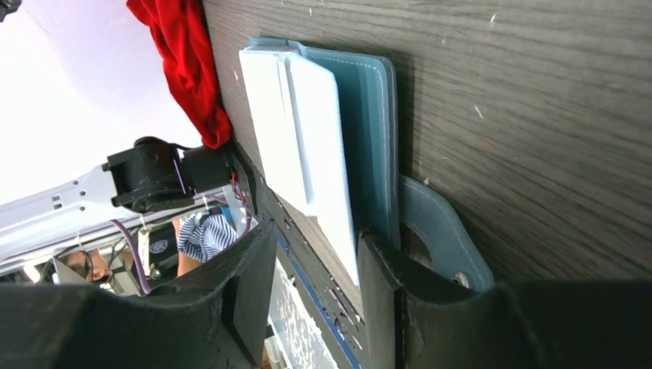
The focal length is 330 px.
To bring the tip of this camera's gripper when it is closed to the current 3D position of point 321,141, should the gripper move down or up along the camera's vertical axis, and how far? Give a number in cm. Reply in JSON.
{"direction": "up", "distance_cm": 3.8}

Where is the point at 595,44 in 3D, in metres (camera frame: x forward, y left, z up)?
(0.058, -0.048, 0.025)

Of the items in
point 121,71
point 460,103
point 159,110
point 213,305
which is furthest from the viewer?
point 159,110

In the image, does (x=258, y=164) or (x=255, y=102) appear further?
(x=258, y=164)

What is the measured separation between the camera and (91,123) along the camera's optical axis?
2.088 ft

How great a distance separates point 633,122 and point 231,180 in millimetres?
449

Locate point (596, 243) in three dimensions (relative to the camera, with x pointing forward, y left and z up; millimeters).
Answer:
(68, -57, -11)

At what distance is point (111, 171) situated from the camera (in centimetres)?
40.1

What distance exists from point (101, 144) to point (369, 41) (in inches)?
28.21

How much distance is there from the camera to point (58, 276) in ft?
2.289

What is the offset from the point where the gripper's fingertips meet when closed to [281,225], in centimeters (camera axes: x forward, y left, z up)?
(19.7, 3.9, -2.0)

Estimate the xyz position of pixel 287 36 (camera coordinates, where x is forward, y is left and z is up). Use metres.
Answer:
(0.181, 0.018, 0.083)

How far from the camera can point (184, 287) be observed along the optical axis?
7.5 cm

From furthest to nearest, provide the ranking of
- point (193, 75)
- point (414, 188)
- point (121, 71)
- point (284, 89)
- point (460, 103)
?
1. point (121, 71)
2. point (193, 75)
3. point (284, 89)
4. point (414, 188)
5. point (460, 103)

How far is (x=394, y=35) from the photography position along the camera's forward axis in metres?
0.104

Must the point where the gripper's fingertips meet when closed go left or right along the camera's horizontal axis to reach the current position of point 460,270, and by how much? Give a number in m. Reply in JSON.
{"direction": "right", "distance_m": 0.047}

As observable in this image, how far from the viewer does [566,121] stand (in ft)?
0.217

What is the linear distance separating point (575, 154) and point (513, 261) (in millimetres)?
35

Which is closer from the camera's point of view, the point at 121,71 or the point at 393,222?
the point at 393,222

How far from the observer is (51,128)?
23.99 inches

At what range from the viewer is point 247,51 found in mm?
194

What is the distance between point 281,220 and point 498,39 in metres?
0.285

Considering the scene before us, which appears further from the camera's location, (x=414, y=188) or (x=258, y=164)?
(x=258, y=164)

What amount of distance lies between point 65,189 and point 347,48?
41.4 centimetres

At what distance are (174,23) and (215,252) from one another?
675mm

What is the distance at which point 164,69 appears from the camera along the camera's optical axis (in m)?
0.440

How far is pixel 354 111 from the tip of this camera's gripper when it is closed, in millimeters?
55
